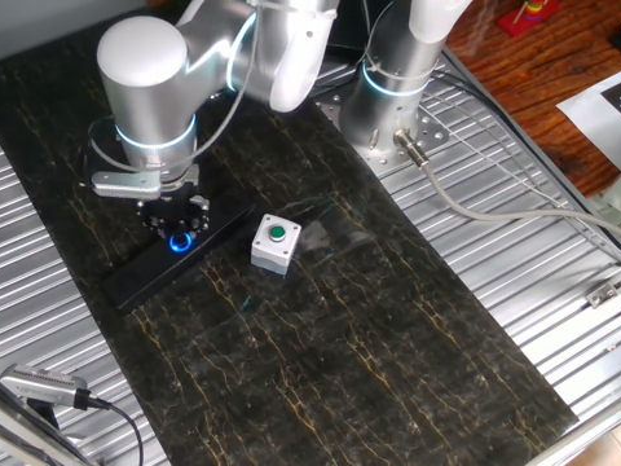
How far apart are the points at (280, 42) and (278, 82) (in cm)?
4.3
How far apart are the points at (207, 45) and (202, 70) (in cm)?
2.8
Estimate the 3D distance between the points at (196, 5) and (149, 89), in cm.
13.1
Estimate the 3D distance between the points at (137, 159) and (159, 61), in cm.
18.1
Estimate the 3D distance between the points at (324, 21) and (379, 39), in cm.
38.9
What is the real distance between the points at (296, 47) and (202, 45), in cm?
10.5
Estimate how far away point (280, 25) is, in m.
0.662
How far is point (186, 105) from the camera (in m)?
0.699
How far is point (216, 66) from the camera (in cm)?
68.6
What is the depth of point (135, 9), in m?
0.620
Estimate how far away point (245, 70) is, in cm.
69.0
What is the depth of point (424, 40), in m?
0.969
